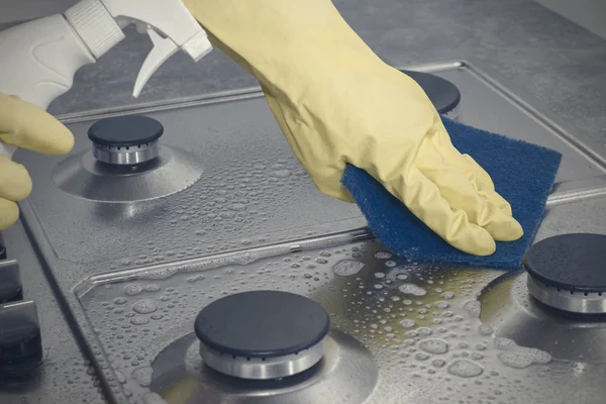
In real life, the water droplet near [524, 358] is about 2.9 cm long.
Measured from the camera, the blue sponge is 98.6 cm away.
The object referred to as the burner ring near [262, 334] is roughly 7.2 cm long.
